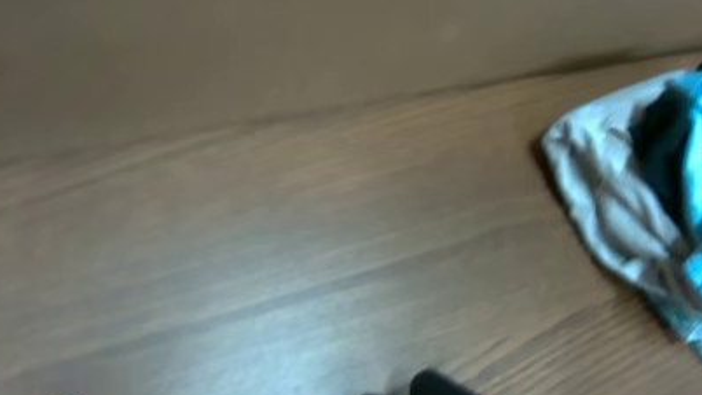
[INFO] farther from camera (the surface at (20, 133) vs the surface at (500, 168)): the surface at (500, 168)
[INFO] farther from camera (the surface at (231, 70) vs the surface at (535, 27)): the surface at (535, 27)
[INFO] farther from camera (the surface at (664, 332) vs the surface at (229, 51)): the surface at (664, 332)
